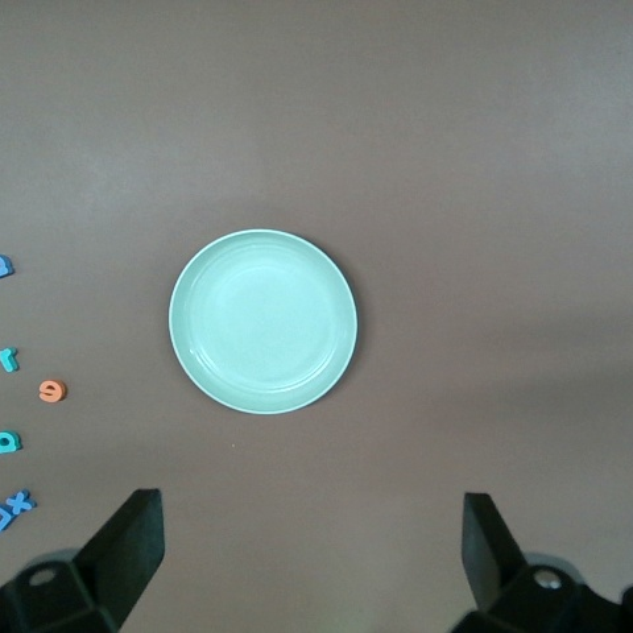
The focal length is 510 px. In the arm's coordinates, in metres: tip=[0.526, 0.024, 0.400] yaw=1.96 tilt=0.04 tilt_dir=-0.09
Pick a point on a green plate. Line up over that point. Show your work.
Green plate: at (261, 306)
Spot straight below the gripper: (344, 320)
Error right in the image: about -0.090 m
Error up in the image: about 0.014 m
Image right, in the arm's axes = (cos(yaw), sin(yaw)) = (cos(1.96), sin(1.96)) = (-0.379, 0.925)
Image up, in the arm's axes = (-sin(yaw), cos(yaw)) = (-0.925, -0.379)
Move = error right * image right + error up * image up = -0.090 * (-0.379, 0.925) + 0.014 * (-0.925, -0.379) = (0.021, -0.089) m
Target = tip + move = (0.526, 0.024) + (0.021, -0.089) = (0.547, -0.065) m
Distance to move = sqrt(0.021^2 + (-0.089)^2) = 0.091 m
Lined up already (within 0.02 m)? 0.091 >= 0.02, so no
